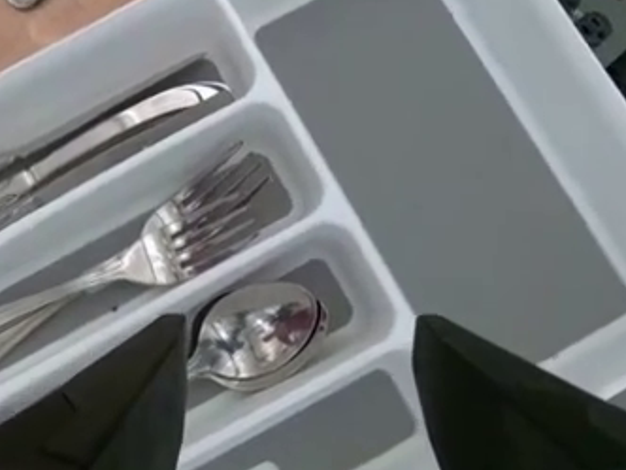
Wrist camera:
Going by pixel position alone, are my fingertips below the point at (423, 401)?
nope

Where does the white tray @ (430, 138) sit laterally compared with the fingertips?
right: 8.1 centimetres

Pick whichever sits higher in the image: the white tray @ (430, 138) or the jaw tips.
the white tray @ (430, 138)

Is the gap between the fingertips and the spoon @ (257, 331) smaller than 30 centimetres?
yep

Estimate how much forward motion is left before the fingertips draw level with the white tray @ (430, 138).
20.4 centimetres

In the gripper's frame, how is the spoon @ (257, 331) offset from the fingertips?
left: 0.6 centimetres; down: 7.5 centimetres; forward: 13.6 centimetres

